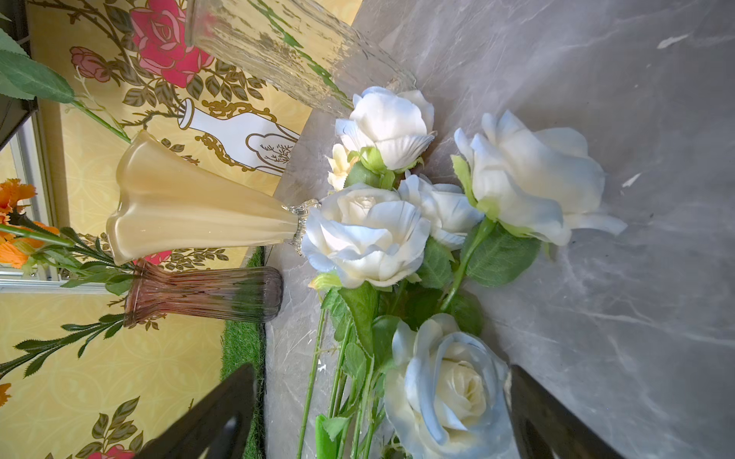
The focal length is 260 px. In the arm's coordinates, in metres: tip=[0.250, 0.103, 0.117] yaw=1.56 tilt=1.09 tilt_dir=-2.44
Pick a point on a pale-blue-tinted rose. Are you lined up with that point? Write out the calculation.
Pale-blue-tinted rose: pixel (449, 388)
Where the gripper would land if lowered straight down: (519, 349)
Offset right in the image ≈ -0.014 m
Offset up in the image ≈ -0.015 m
Image right, in the arm's axes = (cos(yaw), sin(yaw)) = (cos(1.56), sin(1.56)) = (0.011, 1.000)
Image up, in the arm's axes = (-sin(yaw), cos(yaw)) = (-1.000, 0.011)
Move = offset right · image right + offset up · image up = -0.014 · (0.011, 1.000) + (-0.015) · (-1.000, 0.011) = (0.015, -0.014) m
New position = tip + move = (0.250, 0.103) + (0.015, -0.014) = (0.265, 0.089) m
Length of the move = √(0.015² + (-0.014)²) = 0.021 m
Lined up (within 0.02 m)? 0.021 ≥ 0.02, so no
